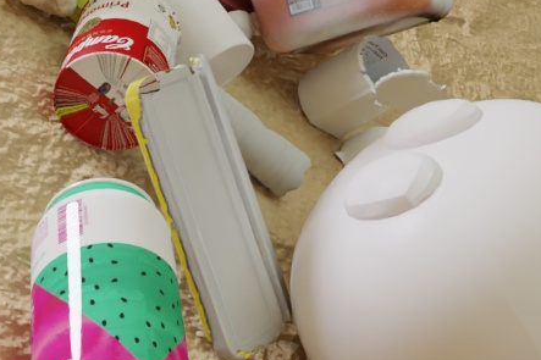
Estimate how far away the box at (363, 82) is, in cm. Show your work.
Edge pixels: (310, 122), (427, 72)
Actual size ≈ 12.7 cm
Size in pixels = √((427 - 310)² + (122 - 72)²) = 127 px
Focal length ≈ 1120 px
Depth = focal length × actual size / size in pixels = 1120 × 12.7 / 127 = 112.0 cm
